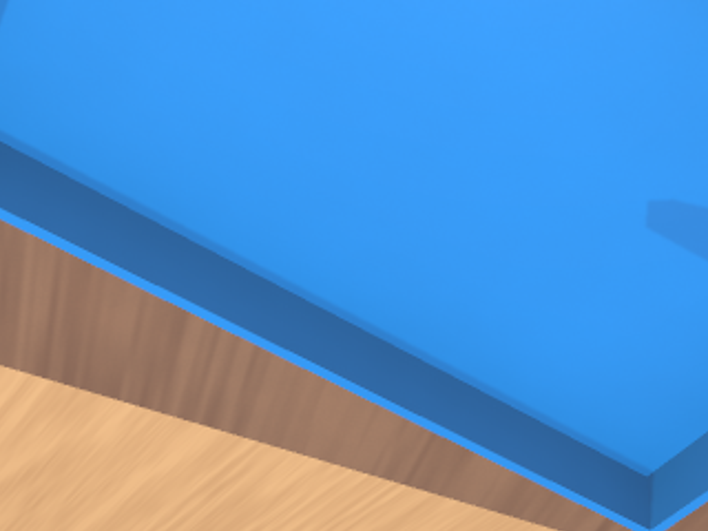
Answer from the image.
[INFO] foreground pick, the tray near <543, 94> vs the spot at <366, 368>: The tray near <543, 94>.
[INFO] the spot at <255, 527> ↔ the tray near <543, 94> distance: 0.18m.
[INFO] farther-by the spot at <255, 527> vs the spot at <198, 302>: 0.09m.
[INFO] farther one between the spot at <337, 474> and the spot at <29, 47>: The spot at <337, 474>.
